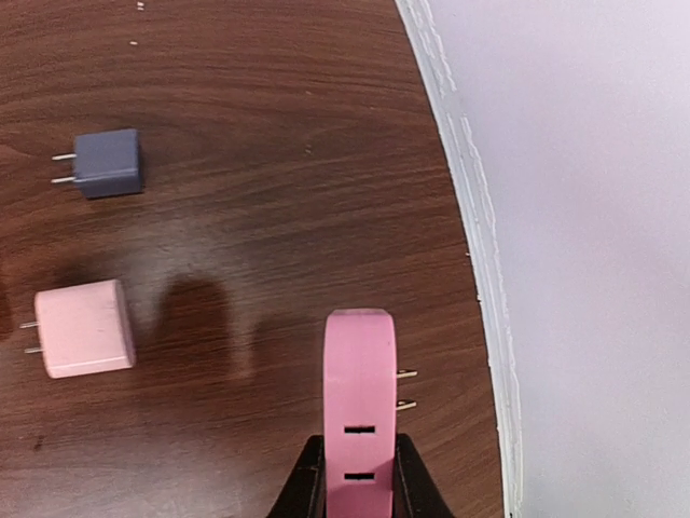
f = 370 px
The pale pink adapter seen at column 85, row 329 and the counter seen at column 271, row 97: how much farther off is the second one?
~8.4 centimeters
The pink plug seen at column 358, row 362 and the grey adapter seen at column 109, row 164: how much farther off is the second one?
~6.7 centimeters
The surface at column 69, row 91 and the surface at column 538, row 26: how much farther off is the second one?
~6.1 centimeters
The surface at column 188, row 96 and the surface at column 484, row 167: how much farther off is the second one?
~9.8 centimeters
How much distance separates the camera from the surface at column 592, row 387?
~22.0 centimeters
What distance separates the surface at column 289, row 97 from the camera?
~22.2 centimeters
Find the depth of the surface at column 193, row 137.
~19.3 centimeters
